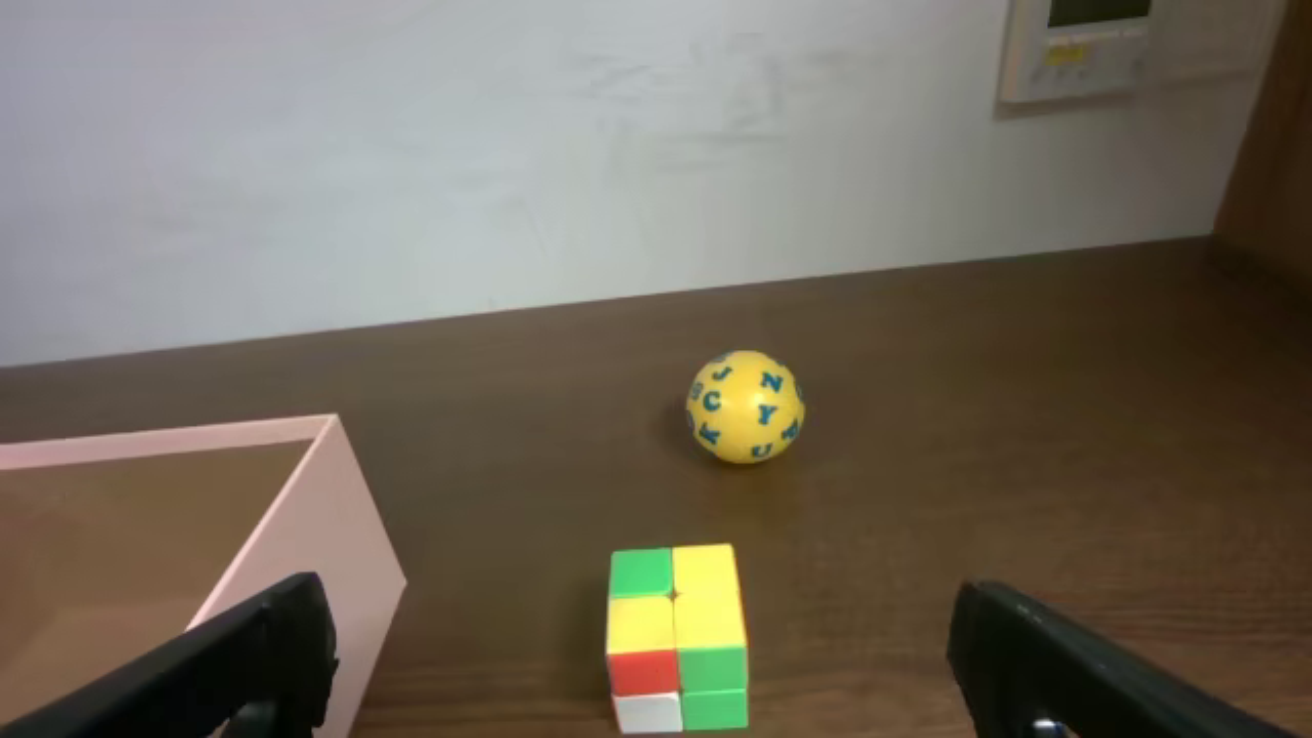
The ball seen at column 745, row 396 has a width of 6 centimeters.
